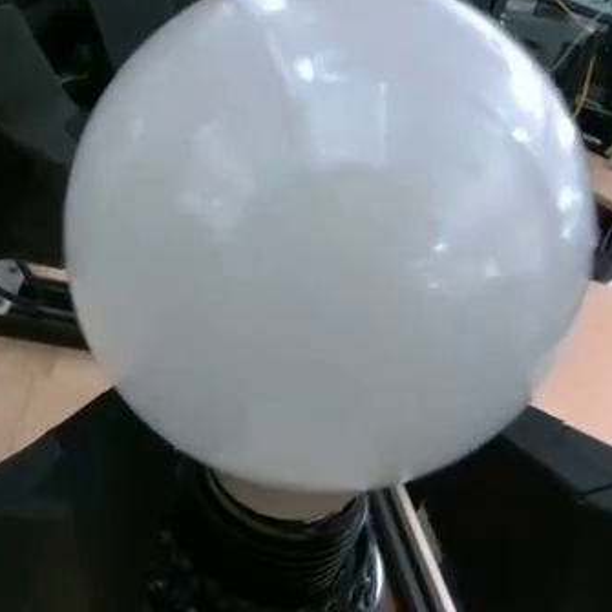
**Is the bulb @ (335, 229)'s width under 0.026m?**
no

**The bulb @ (335, 229) — depth? Tell me briefly.**
The bulb @ (335, 229) sits 0.060m from the camera.

